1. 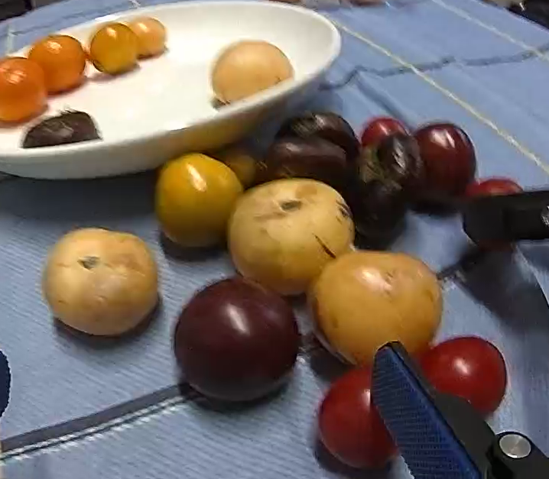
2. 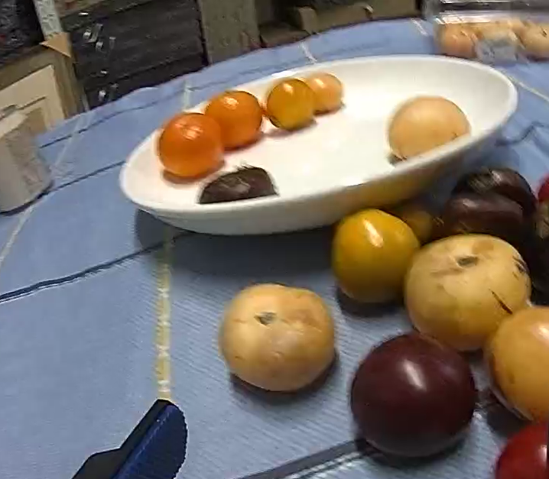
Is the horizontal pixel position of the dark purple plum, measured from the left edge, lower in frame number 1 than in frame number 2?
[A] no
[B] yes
[B] yes
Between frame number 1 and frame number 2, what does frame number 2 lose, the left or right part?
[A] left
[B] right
[B] right
